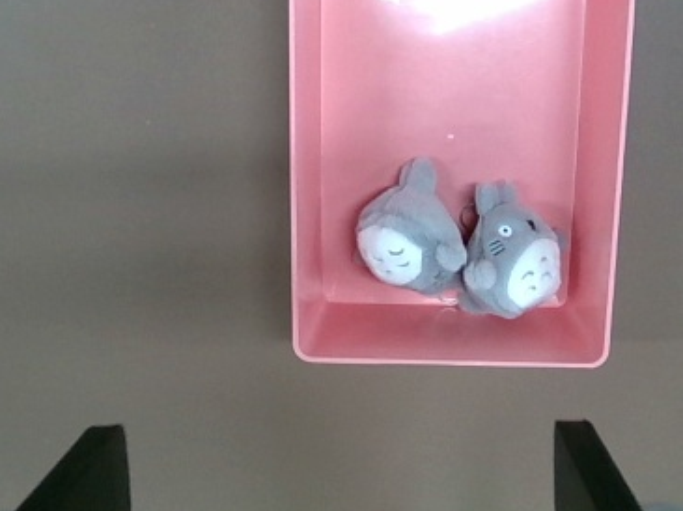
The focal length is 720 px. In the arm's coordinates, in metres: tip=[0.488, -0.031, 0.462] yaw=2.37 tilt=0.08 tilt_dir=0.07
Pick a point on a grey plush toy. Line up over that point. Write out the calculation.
Grey plush toy: at (407, 235)
Where the gripper would land: (398, 147)
Offset right in the picture ≈ 0.008 m
Offset up in the picture ≈ -0.059 m
Picture right, in the arm's axes = (cos(yaw), sin(yaw)) = (cos(2.37), sin(2.37)) = (-0.717, 0.697)
Picture up, in the arm's axes = (-sin(yaw), cos(yaw)) = (-0.697, -0.717)
Move = offset right * picture right + offset up * picture up = 0.008 * (-0.717, 0.697) + (-0.059) * (-0.697, -0.717) = (0.035, 0.048) m
New position = tip + move = (0.488, -0.031) + (0.035, 0.048) = (0.523, 0.017) m
Length of the move = sqrt(0.035^2 + 0.048^2) = 0.059 m
Lined up before moving (within 0.02 m)? 0.059 >= 0.02, so no
